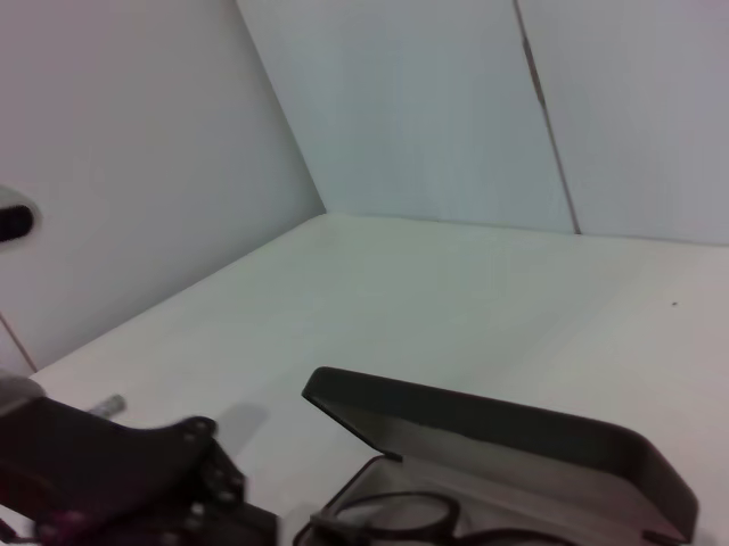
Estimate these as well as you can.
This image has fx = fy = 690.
Query: Camera distance of the case at pixel (513, 427)?
A) 39.4 centimeters
B) 103.3 centimeters
C) 24.4 centimeters
D) 63.8 centimeters
Result: C
Query: From where this photo was taken, how far away is point (656, 33)?
A) 94.4 centimeters
B) 143.0 centimeters
C) 41.1 centimeters
D) 62.2 centimeters
Result: C
Query: How far away from the viewer does point (647, 485) sit?
A) 21.8 centimeters
B) 8.8 centimeters
C) 34.2 centimeters
D) 13.8 centimeters
Result: A
